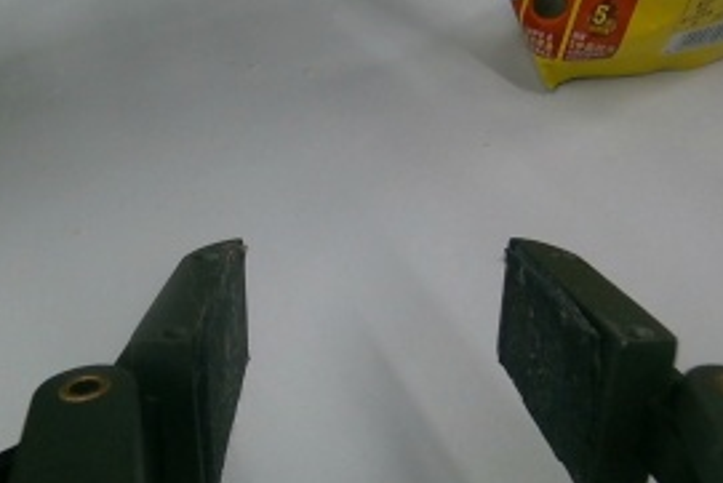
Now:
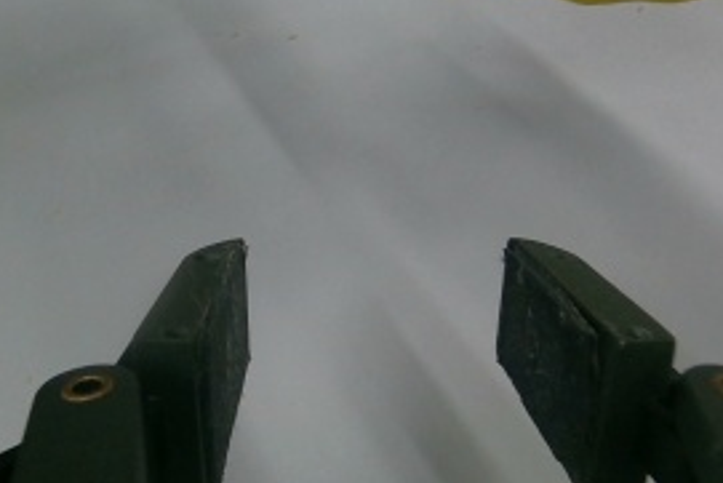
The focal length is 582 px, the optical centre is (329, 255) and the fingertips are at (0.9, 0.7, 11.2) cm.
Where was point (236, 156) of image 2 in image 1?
[245, 171]
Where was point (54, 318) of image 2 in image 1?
[66, 327]
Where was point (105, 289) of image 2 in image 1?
[115, 299]
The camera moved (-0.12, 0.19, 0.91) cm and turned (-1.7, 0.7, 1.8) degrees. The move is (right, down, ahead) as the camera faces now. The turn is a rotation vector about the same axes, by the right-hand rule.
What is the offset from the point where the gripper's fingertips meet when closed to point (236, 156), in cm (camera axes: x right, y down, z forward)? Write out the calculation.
Same point in image 1: (245, 171)
Lens distortion: small
Without the rotation = (245, 171) rotated by (1.7, -0.7, -1.8) degrees = (234, 156)
Shift in x = 234 - 236 = -2 px, too small to triangulate
Depth: about 20.3 cm
Right of the camera = (x - centre x) * depth / focal length = (236 - 329) * 20.3 / 582 = -3.2 cm
Down from the camera = (y - centre y) * depth / focal length = (156 - 255) * 20.3 / 582 = -3.5 cm
Offset = (right, down, depth) - fingertips = (-3.2, -3.5, 20.3) - (0.9, 0.7, 11.2) = (-4.1, -4.2, 9.1) cm
Between the fingers? no
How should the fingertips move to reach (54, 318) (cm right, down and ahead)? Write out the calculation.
Same point in image 1: (66, 327)
Lens distortion: small
Without the rotation = (66, 327) rotated by (1.7, -0.7, -1.8) degrees = (60, 318)
Shift in x = 60 - 54 = 6 px, too small to triangulate
Depth: about 17.8 cm
Right of the camera = (x - centre x) * depth / focal length = (54 - 329) * 17.8 / 582 = -8.4 cm
Down from the camera = (y - centre y) * depth / focal length = (318 - 255) * 17.8 / 582 = 1.9 cm
Offset = (right, down, depth) - fingertips = (-8.4, 1.9, 17.8) - (0.9, 0.7, 11.2) = (-9.3, 1.2, 6.6) cm
Between the fingers? no
